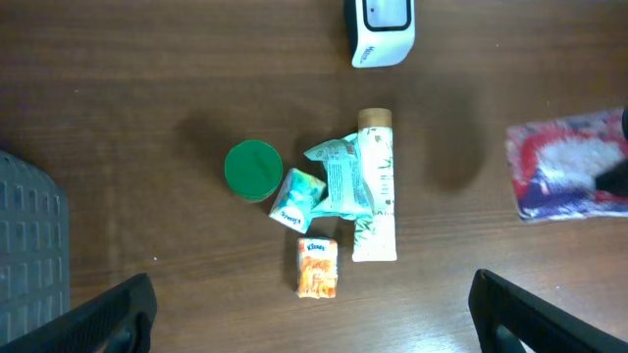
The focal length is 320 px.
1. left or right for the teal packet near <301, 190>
In this image, the teal packet near <301, 190> sits on the gripper's left.
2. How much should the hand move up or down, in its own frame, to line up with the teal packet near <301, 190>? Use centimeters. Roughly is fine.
The TCP, moving up or down in the gripper's own frame to center on the teal packet near <301, 190>, needs to go 13 cm down.
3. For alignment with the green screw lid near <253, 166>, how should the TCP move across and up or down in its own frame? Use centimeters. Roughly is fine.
In the gripper's own frame, pointing the fingers straight at the green screw lid near <253, 166> calls for a shift of 7 cm to the left and 8 cm down.
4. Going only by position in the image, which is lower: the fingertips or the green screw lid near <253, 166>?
The fingertips are lower in the image.
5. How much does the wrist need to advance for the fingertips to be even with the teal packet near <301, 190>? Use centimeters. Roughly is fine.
Counting only the direction the gripper points, the teal packet near <301, 190> is ahead of the jaw tips by 30 cm.
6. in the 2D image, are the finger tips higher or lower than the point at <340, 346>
The finger tips are higher in the 2D image.
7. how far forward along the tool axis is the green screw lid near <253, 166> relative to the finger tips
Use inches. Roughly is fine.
Projected onto the approach axis, the distance from the fingertips to the green screw lid near <253, 166> comes to 10 in.
